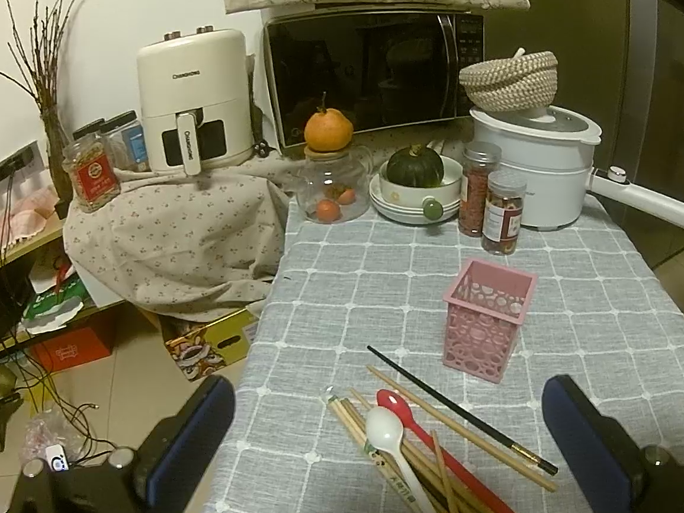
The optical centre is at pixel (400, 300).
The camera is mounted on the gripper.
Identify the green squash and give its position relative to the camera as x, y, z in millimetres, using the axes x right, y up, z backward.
(51, 183, -578)
